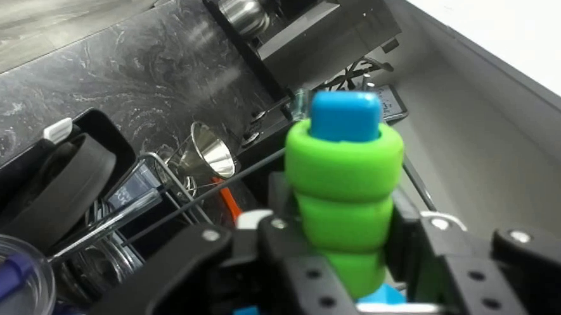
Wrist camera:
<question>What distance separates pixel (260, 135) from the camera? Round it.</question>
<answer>about 98 cm</answer>
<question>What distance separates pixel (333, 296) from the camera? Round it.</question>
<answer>about 9 cm</answer>
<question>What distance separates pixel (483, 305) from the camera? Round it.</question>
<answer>about 9 cm</answer>
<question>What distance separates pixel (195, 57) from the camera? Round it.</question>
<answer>about 113 cm</answer>
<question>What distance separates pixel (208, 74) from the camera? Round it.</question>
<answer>about 115 cm</answer>
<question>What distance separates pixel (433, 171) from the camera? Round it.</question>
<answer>about 102 cm</answer>
